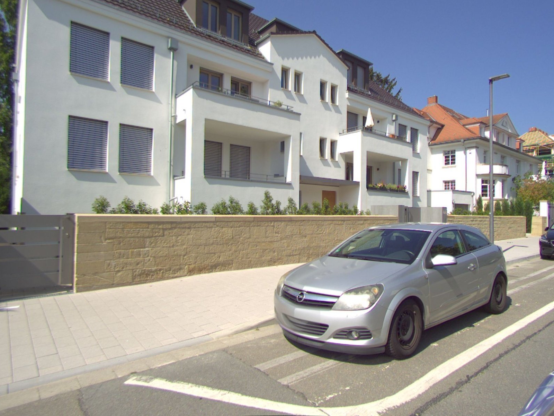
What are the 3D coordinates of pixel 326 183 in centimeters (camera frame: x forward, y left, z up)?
(1829, -266, 125)

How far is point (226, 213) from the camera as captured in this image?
8.79 m

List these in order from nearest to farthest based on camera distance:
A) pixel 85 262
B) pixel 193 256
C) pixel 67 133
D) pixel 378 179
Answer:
pixel 85 262 → pixel 193 256 → pixel 67 133 → pixel 378 179

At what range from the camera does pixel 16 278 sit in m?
6.81

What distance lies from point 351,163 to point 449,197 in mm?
9102

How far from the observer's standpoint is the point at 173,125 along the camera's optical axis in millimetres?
13247

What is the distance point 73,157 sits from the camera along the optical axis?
11300 millimetres

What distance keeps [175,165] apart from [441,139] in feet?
99.7

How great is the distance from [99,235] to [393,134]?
56.7ft

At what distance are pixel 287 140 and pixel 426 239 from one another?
1121 cm

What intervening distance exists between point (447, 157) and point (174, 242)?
3453cm

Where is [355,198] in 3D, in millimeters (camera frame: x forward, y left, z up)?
(18037, -4159, 462)

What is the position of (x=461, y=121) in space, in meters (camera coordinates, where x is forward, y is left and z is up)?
(36.10, -19.62, 8.87)

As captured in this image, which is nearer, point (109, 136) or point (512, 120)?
point (109, 136)

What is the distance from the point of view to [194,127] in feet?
39.9

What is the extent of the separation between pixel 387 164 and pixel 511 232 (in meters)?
7.76

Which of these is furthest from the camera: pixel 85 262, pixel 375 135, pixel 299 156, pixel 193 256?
pixel 375 135

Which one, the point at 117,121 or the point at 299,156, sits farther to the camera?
the point at 299,156

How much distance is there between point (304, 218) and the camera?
942 cm

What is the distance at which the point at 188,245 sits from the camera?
290 inches

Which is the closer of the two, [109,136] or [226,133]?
[109,136]

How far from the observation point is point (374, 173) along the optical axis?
21.8 meters

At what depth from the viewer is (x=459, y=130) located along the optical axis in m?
34.4
